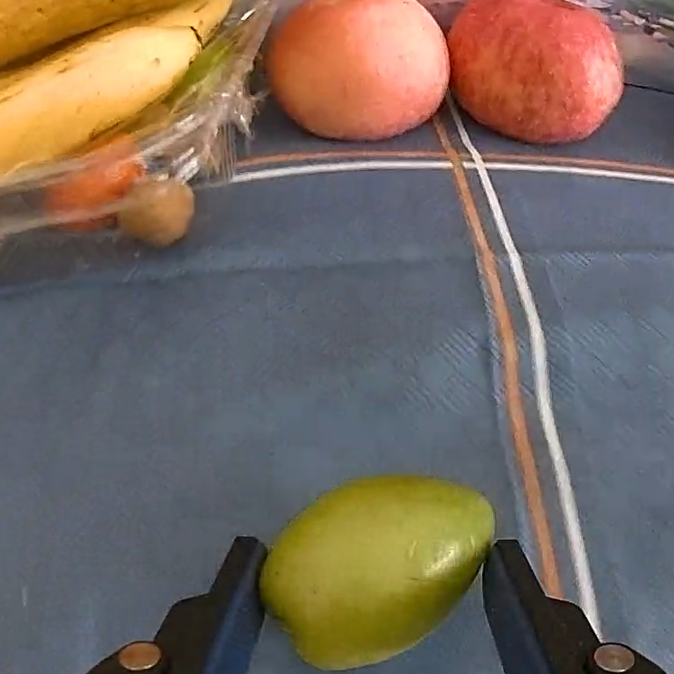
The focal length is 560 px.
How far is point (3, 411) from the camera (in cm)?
15.2
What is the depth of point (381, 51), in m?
0.173
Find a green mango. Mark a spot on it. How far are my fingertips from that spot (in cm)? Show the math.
Where the fingertips would meet: pixel (367, 546), depth ≈ 13.1 cm
Green mango: pixel (377, 560), depth ≈ 10.0 cm
Forward = object depth − fingertip depth = 10.0 − 13.1 = -3.1 cm
Right of the fingertips ≈ 0.2 cm
Down from the fingertips ≈ -0.6 cm
Distance = √(forward² + right² + down²) = √((-3.1)² + 0.2² + (-0.6)²) = 3.2 cm
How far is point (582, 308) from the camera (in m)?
0.174
